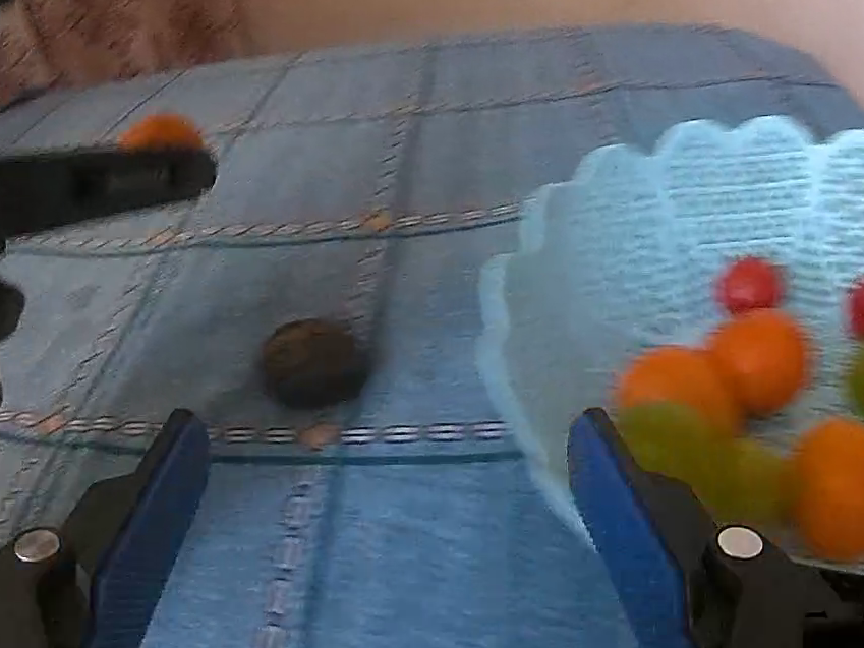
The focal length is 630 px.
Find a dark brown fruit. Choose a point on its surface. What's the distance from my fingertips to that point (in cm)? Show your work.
Where the fingertips would meet: pixel (389, 434), depth ≈ 12.9 cm
Dark brown fruit: pixel (314, 364), depth ≈ 22.7 cm
Ahead = object depth - fingertip depth = 22.7 - 12.9 = 9.8 cm
Right of the fingertips ≈ -2.6 cm
Down from the fingertips ≈ 0.1 cm
Straight-line distance = sqrt(ahead^2 + right^2 + down^2) = sqrt(9.8^2 + (-2.6)^2 + 0.1^2) = 10.1 cm
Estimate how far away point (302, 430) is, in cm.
22.7
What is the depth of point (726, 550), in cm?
7.0
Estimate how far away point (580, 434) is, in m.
0.108
